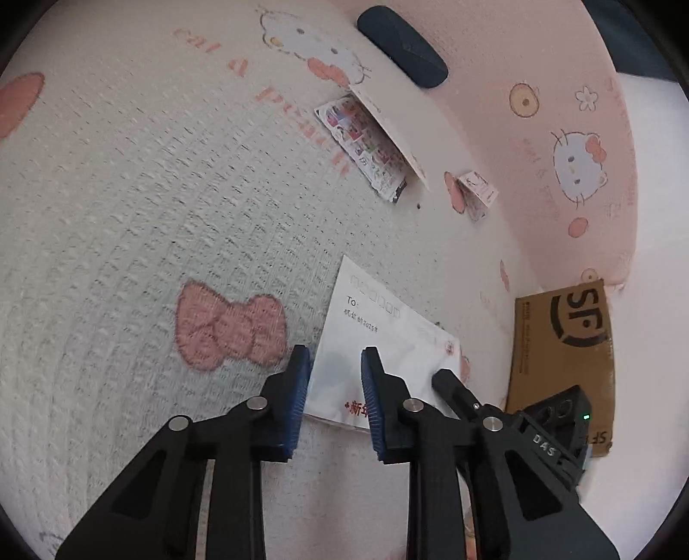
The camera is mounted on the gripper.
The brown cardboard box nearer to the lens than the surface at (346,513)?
No.
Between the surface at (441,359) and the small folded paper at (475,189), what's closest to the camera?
surface at (441,359)
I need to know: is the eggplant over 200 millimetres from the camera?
Eggplant not found.
